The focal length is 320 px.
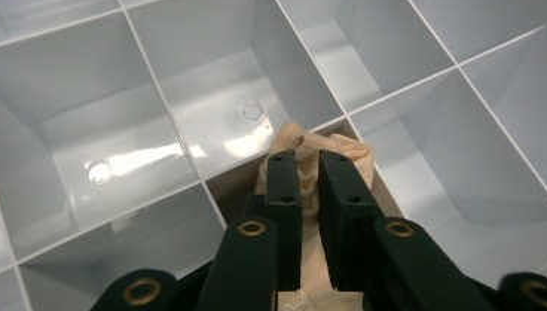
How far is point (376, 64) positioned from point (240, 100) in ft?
0.28

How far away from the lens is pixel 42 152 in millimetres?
153

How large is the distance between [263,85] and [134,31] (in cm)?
8.0

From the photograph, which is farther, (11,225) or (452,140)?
(452,140)

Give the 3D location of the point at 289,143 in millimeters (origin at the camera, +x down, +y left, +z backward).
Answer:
(-4, -5, -107)

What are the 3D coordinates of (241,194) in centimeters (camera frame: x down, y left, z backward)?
(1.9, 1.6, -16.1)

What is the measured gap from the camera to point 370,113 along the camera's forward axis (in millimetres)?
144

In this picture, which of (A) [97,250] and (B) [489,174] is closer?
(A) [97,250]

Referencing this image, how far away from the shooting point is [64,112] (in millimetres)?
168

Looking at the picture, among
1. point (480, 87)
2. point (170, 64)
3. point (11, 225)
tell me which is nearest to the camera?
point (11, 225)

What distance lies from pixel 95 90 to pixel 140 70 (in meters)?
0.03

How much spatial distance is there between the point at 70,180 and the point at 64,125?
0.03 metres

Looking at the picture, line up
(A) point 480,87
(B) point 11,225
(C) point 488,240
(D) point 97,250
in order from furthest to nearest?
(A) point 480,87 → (C) point 488,240 → (D) point 97,250 → (B) point 11,225

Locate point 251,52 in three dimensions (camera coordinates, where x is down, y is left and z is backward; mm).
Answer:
(-62, 13, -196)

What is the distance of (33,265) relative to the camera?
4.11 inches

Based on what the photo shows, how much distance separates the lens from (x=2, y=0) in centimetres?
17.7

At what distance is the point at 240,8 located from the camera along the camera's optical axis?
16.1 centimetres

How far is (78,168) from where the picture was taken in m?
0.16

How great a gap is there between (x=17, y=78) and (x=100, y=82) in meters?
0.03

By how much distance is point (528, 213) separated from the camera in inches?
5.53

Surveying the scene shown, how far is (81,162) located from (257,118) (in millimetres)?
94

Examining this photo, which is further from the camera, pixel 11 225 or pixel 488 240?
pixel 488 240

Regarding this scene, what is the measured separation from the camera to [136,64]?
0.16 meters
